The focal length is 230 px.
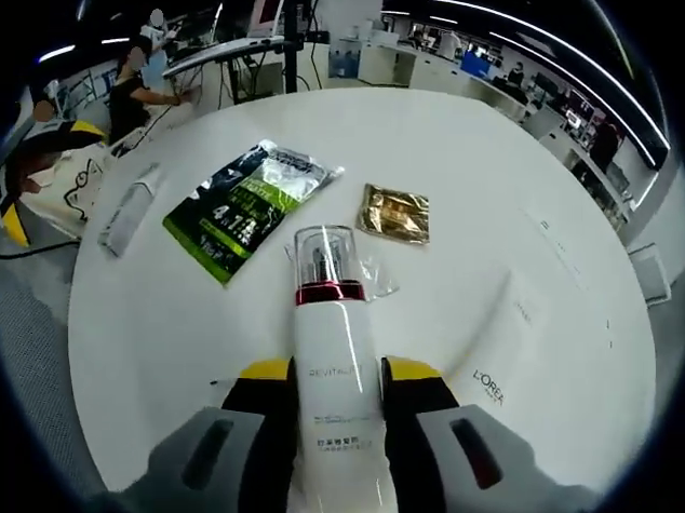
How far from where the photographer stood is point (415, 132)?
1.025 ft

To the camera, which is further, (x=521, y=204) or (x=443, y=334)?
(x=521, y=204)

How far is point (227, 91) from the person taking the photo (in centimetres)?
116.5

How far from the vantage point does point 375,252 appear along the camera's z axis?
17.6 centimetres

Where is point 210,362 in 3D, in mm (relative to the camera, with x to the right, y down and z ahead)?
(-86, 69, 119)

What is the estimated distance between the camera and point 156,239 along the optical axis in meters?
0.166

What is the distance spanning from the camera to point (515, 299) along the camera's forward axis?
0.531ft

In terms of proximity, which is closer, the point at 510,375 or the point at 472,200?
the point at 510,375

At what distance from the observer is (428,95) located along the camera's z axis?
1.584 ft

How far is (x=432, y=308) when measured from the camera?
15.4 cm

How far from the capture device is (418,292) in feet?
0.527

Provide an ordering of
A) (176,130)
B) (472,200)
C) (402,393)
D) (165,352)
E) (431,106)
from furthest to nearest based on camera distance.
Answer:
(431,106)
(176,130)
(472,200)
(165,352)
(402,393)

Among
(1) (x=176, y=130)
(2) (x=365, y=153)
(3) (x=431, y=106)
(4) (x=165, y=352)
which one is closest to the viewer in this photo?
(4) (x=165, y=352)

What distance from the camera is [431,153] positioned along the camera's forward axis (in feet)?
0.906

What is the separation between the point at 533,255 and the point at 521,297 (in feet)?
0.234

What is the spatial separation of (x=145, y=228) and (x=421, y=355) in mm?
278

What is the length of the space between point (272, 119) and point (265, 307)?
11.97 inches

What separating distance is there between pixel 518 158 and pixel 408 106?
25.8 cm

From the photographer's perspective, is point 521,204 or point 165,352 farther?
point 521,204

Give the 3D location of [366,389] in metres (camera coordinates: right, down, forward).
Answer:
(0.011, 0.058, 0.087)

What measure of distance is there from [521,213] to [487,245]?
0.373 feet

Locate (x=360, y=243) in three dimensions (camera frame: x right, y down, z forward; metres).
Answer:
(0.014, -0.010, 0.180)

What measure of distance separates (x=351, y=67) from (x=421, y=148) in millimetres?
3798
